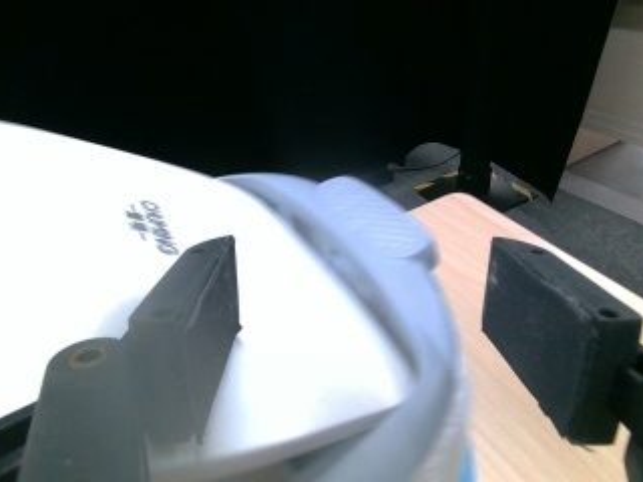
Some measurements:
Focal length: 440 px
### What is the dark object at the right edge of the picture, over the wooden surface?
It looks like one of the gripper's own black fingers.

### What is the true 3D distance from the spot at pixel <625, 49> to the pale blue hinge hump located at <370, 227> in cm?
166 centimetres

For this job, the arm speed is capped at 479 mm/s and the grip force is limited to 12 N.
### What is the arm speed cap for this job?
The arm speed is capped at 479 mm/s.

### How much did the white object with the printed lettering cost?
The photo doesn't show a price, so I can't tell what it cost.

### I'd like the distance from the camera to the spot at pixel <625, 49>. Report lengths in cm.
138 centimetres

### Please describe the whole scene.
A white, lid-like object with a pale grey-blue rim is seen close up between two black gripper fingers. It is by a light wooden tabletop, with a large black panel or screen behind it. Grey floor and some yellow and black markings show in the background.

